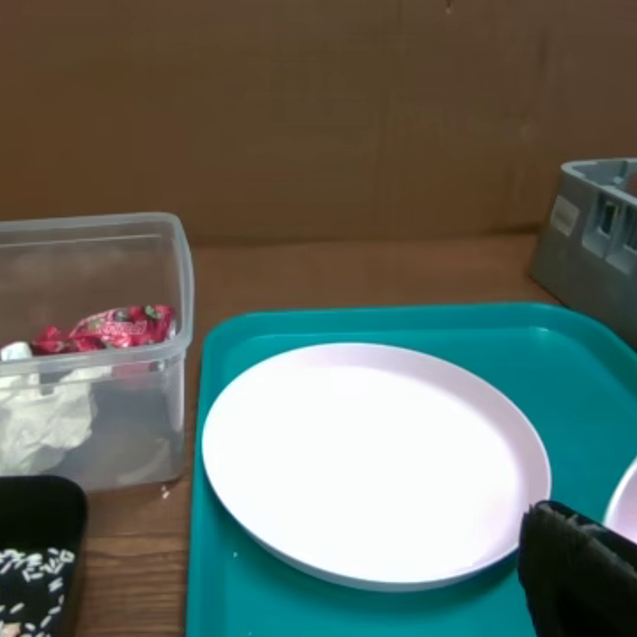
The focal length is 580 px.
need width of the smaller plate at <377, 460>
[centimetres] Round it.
18 cm

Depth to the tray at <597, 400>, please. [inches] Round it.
15 in

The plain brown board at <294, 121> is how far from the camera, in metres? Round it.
0.56 m

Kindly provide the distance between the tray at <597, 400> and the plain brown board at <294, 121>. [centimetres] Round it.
36 cm

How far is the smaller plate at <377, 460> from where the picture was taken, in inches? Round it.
13 in

